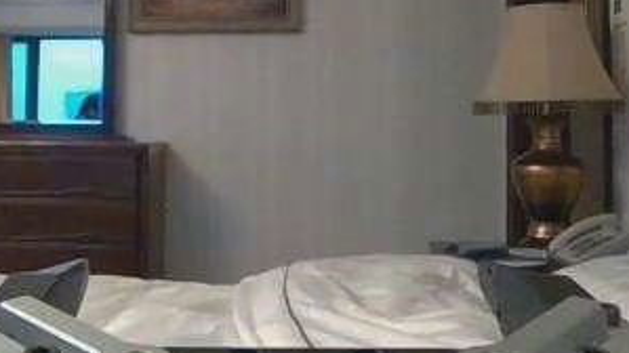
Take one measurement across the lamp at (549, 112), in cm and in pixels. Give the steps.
Real size ≈ 58.2 cm
Opposite edges: (510, 7), (579, 192)
Size in the image = √((579 − 510)² + (192 − 7)²) = 197 px
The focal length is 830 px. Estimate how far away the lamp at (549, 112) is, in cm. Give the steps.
Distance = focal length × real size / size in the image = 830 × 58.2 / 197 = 245.2 cm
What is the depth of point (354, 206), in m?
3.725
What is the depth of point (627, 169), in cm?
238.8
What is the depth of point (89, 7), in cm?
379.0
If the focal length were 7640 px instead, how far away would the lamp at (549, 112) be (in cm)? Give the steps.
Distance = focal length × real size / size in the image = 7640 × 58.2 / 197 = 2257.1 cm
